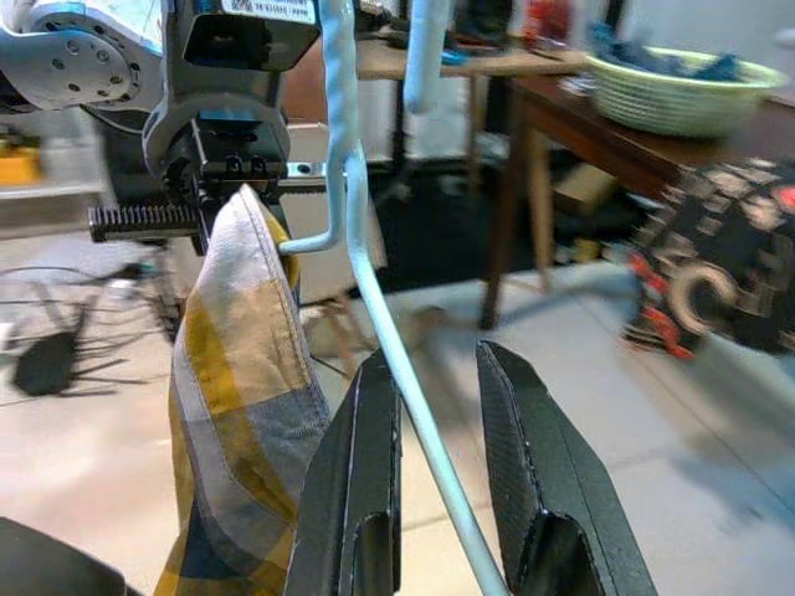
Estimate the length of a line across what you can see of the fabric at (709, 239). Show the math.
True size ≈ 22.6 cm
Edge pixels: (709, 167), (709, 332)
Size in the image = 332 − 167 = 165 px
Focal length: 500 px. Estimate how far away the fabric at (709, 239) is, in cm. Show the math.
Depth = focal length × true size / size in the image = 500 × 22.6 / 165 = 68.5 cm
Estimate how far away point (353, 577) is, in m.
0.060
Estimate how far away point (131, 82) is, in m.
0.276
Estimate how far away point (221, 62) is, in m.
0.216
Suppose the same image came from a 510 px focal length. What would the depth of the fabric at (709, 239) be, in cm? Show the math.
Depth = focal length × true size / size in the image = 510 × 22.6 / 165 = 69.9 cm
